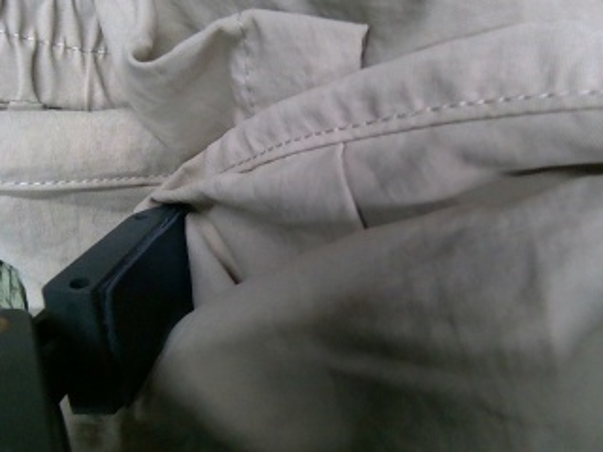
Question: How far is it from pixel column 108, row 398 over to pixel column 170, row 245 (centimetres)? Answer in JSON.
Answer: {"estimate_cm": 3.0}

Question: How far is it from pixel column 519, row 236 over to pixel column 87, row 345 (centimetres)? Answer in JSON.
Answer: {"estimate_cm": 7.4}

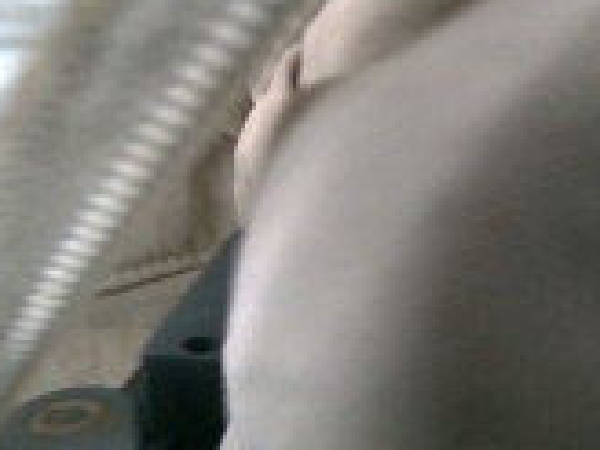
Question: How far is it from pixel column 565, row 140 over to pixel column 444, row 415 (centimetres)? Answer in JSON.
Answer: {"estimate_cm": 2.5}

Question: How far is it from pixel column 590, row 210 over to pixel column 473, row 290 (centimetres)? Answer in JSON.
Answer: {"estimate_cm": 1.2}

